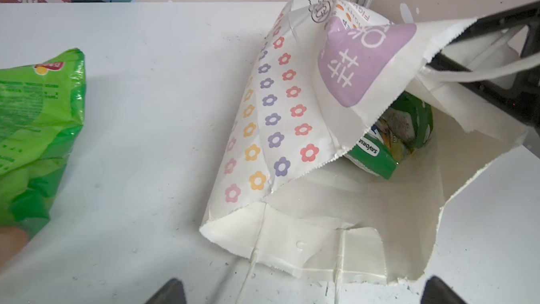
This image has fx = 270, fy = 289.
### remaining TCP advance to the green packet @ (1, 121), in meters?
Still 0.115m.

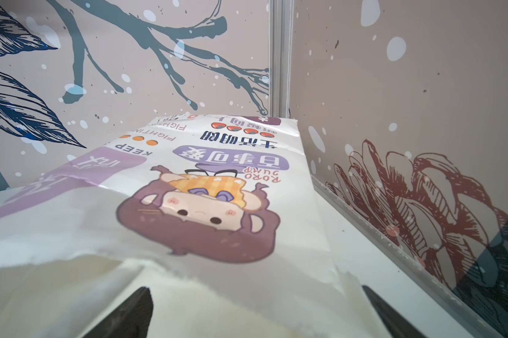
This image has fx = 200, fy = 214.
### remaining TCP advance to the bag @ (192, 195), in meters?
Still 0.058m.

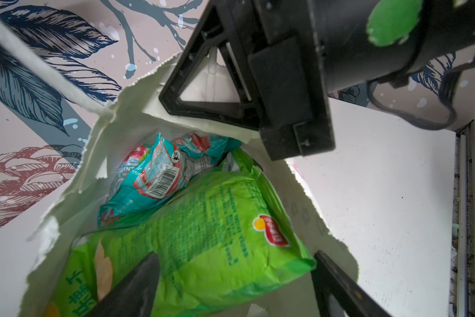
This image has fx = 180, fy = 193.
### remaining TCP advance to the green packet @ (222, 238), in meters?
Still 0.007m.

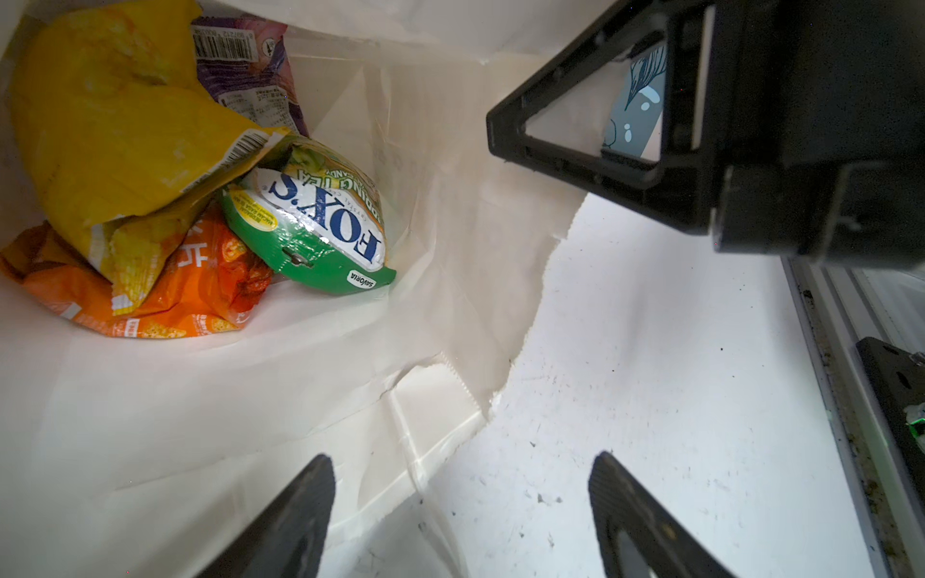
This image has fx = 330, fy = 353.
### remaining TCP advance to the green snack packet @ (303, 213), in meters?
Still 0.127m.

